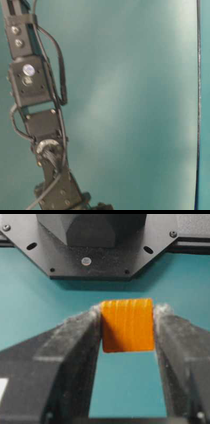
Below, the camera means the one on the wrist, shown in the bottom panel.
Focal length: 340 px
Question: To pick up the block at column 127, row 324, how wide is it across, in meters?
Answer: roughly 0.021 meters

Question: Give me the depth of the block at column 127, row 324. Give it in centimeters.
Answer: About 14.2 centimeters from the camera.

